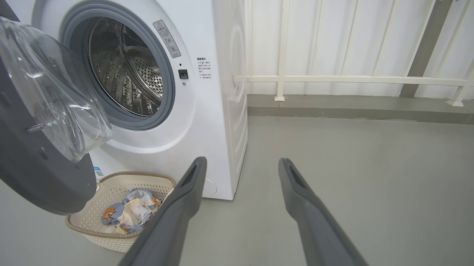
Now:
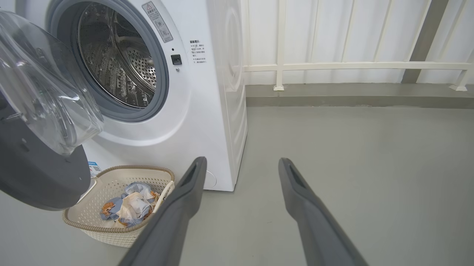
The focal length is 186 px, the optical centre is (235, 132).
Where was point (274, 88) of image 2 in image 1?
[275, 98]
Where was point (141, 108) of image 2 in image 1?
[147, 117]
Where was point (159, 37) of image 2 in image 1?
[168, 52]
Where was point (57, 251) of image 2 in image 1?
[58, 254]
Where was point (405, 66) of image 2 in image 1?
[403, 81]
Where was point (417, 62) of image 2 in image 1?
[414, 77]
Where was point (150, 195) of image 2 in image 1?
[151, 202]
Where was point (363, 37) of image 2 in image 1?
[363, 52]
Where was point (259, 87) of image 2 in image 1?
[260, 97]
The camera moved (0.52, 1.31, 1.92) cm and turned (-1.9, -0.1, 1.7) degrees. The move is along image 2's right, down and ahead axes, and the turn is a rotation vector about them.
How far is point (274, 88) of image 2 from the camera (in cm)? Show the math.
Match in image 1: (275, 98)
Lens distortion: small
Corrected for the turn = (275, 98) rotated by (1.9, 0.1, -1.7) degrees = (274, 90)
Shift in y = 90 − 88 = 2 px, too small to triangulate
Estimated depth ≈ 124.2 cm
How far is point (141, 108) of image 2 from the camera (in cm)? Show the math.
Match in image 1: (147, 117)
Lens distortion: small
Corrected for the turn = (147, 117) rotated by (1.9, 0.1, -1.7) degrees = (147, 113)
Shift in x = 147 − 141 = 6 px, too small to triangulate
Estimated depth ≈ 55.5 cm
